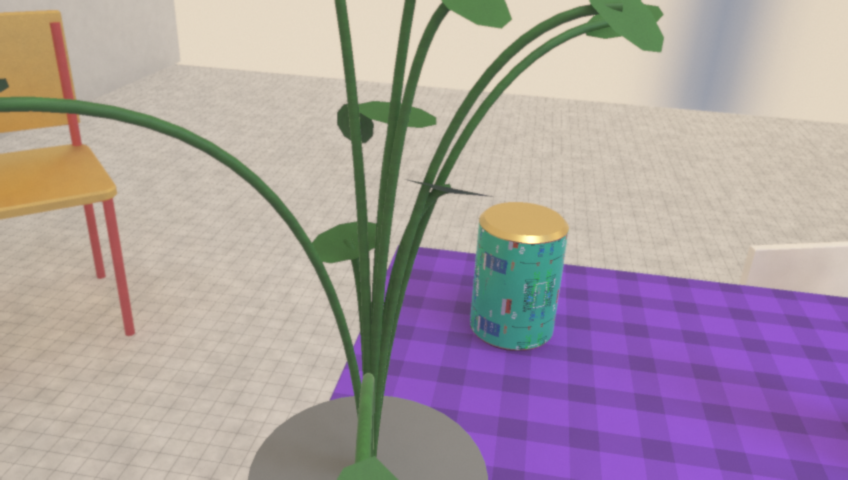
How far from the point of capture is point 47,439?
1.682 metres

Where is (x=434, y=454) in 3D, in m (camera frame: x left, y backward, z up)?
(-0.005, -0.351, -0.106)

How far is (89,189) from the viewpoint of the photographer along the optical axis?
185.7cm

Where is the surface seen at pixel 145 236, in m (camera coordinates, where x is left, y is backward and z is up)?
(1.029, -2.626, 0.013)

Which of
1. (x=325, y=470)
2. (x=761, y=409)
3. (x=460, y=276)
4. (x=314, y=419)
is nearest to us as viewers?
(x=325, y=470)

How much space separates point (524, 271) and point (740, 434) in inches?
7.82

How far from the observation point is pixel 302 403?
6.030 ft

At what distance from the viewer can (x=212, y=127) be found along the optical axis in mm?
3769

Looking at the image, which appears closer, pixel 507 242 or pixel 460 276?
pixel 507 242

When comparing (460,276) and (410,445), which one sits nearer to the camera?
(410,445)

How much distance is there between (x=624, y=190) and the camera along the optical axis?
10.641 feet

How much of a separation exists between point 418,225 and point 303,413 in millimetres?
142

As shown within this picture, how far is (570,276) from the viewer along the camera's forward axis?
0.727 m

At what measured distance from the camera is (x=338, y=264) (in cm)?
250.4

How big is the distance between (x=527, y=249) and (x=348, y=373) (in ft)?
0.569

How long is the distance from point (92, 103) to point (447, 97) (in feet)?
14.438

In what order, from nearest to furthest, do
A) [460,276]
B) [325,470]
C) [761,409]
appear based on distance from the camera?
1. [325,470]
2. [761,409]
3. [460,276]

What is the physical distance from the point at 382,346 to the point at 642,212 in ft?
9.487

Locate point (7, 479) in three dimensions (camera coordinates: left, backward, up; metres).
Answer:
(0.919, -1.568, -0.528)

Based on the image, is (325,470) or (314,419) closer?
(325,470)

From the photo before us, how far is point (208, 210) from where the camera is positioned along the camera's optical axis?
2.851 metres

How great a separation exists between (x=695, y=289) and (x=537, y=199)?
2.410m

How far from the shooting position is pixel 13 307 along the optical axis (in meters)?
2.170
